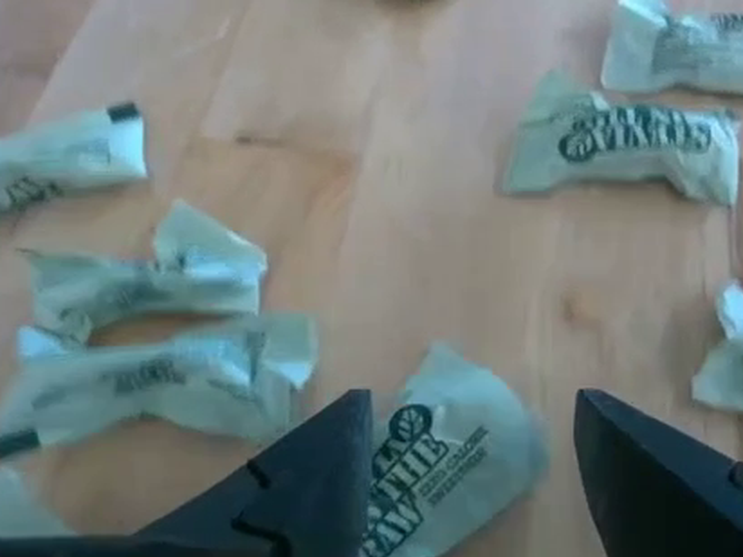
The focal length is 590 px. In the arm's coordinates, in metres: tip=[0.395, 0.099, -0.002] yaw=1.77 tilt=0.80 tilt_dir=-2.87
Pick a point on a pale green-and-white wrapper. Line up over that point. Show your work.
Pale green-and-white wrapper: pixel (460, 449)
Going straight down, the gripper lands at: (487, 426)
Gap right in the image ≈ -0.005 m
Gap up in the image ≈ -0.004 m
Image right, in the arm's axes = (cos(yaw), sin(yaw)) = (cos(1.77), sin(1.77)) = (-0.198, 0.980)
Image up, in the arm's axes = (-sin(yaw), cos(yaw)) = (-0.980, -0.198)
Move = gap right · image right + gap up · image up = -0.005 · (-0.198, 0.980) + (-0.004) · (-0.980, -0.198) = (0.005, -0.004) m
Target = tip + move = (0.395, 0.099) + (0.005, -0.004) = (0.400, 0.095) m
Length of the move = √(0.005² + (-0.004)²) = 0.006 m
Lined up to begin with (within 0.02 m)? 0.006 < 0.02, so yes
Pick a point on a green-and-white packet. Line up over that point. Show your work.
Green-and-white packet: pixel (215, 379)
Going straight down, the gripper lands at: (487, 426)
Gap right in the image ≈ -0.051 m
Gap up in the image ≈ 0.008 m
Image right, in the arm's axes = (cos(yaw), sin(yaw)) = (cos(1.77), sin(1.77)) = (-0.198, 0.980)
Image up, in the arm's axes = (-sin(yaw), cos(yaw)) = (-0.980, -0.198)
Move = gap right · image right + gap up · image up = -0.051 · (-0.198, 0.980) + 0.008 · (-0.980, -0.198) = (0.002, -0.052) m
Target = tip + move = (0.395, 0.099) + (0.002, -0.052) = (0.397, 0.047) m
Length of the move = √(0.002² + (-0.052)²) = 0.052 m
Lined up to begin with (within 0.02 m)? 0.052 ≥ 0.02, so no
